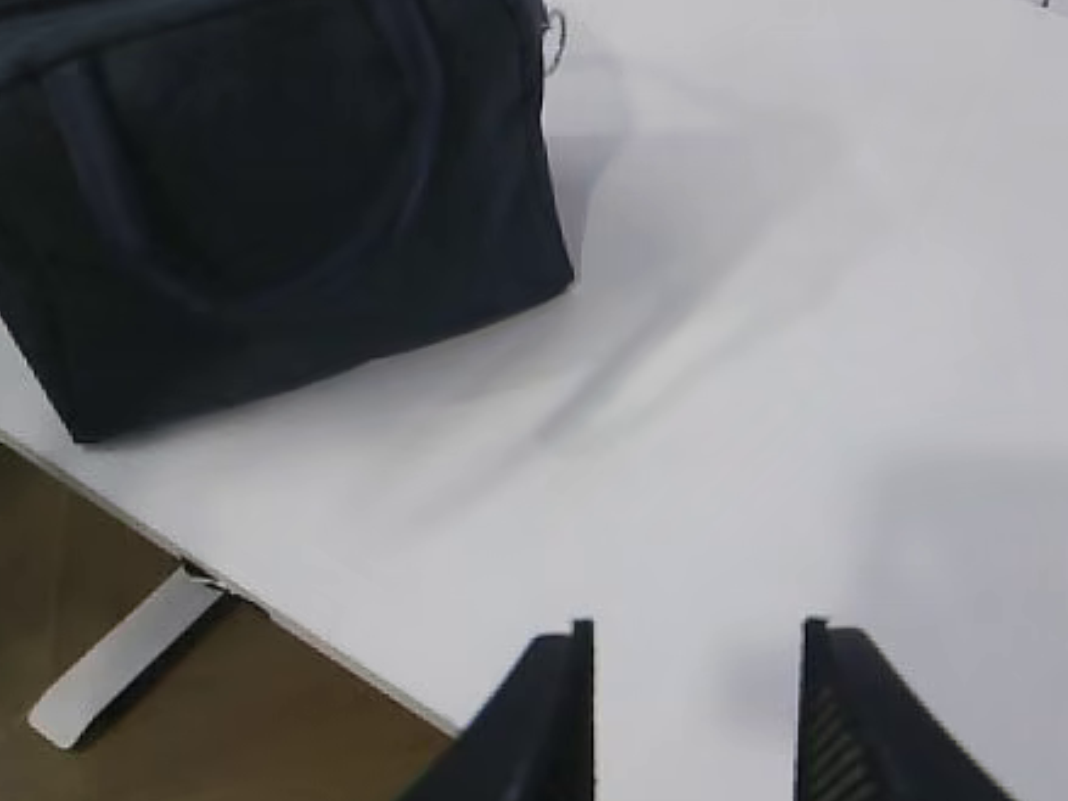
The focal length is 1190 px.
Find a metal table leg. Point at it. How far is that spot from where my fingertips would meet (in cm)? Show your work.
Where the fingertips would meet: at (694, 712), depth ≈ 12.1 cm
Metal table leg: at (130, 656), depth ≈ 124.4 cm
Ahead = object depth - fingertip depth = 124.4 - 12.1 = 112.3 cm
Right of the fingertips ≈ -59.4 cm
Down from the fingertips ≈ 17.6 cm
Distance = √(ahead² + right² + down²) = √(112.3² + (-59.4)² + 17.6²) = 128.3 cm
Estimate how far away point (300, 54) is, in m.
0.418
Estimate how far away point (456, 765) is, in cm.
9.1
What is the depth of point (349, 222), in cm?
45.6
